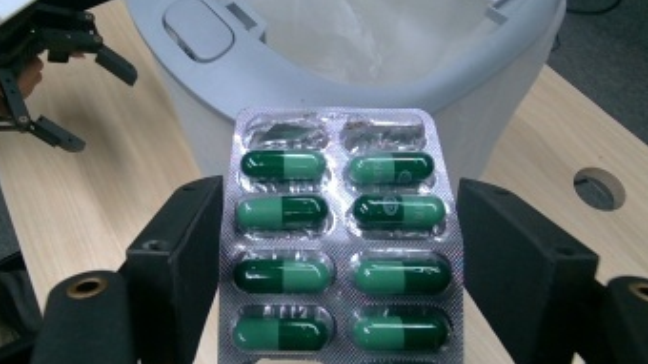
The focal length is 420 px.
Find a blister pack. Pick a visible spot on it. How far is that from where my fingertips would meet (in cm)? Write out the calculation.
Where the fingertips would meet: pixel (331, 199), depth ≈ 11.2 cm
Blister pack: pixel (340, 284), depth ≈ 8.1 cm
Ahead = object depth - fingertip depth = 8.1 - 11.2 = -3.1 cm
Right of the fingertips ≈ -0.1 cm
Down from the fingertips ≈ 1.5 cm
Total distance = √(ahead² + right² + down²) = √((-3.1)² + (-0.1)² + 1.5²) = 3.4 cm
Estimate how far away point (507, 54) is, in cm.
17.3
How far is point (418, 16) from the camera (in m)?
0.27
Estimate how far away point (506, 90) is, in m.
0.19
